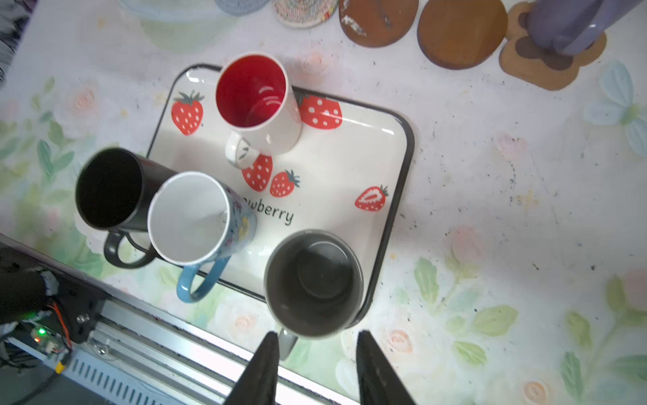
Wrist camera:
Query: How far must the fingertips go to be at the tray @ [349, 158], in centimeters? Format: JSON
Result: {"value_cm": 24.7}
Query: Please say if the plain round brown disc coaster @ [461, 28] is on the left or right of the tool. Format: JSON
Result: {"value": "right"}
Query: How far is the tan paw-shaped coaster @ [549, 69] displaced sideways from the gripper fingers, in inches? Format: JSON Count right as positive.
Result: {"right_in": 11.6}
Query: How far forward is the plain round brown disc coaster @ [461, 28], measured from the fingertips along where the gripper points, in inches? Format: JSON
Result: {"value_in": 12.1}
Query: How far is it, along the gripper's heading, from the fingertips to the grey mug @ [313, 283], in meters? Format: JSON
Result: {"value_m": 0.159}
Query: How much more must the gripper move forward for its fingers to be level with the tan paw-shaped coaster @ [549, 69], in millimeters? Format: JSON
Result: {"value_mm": 267}
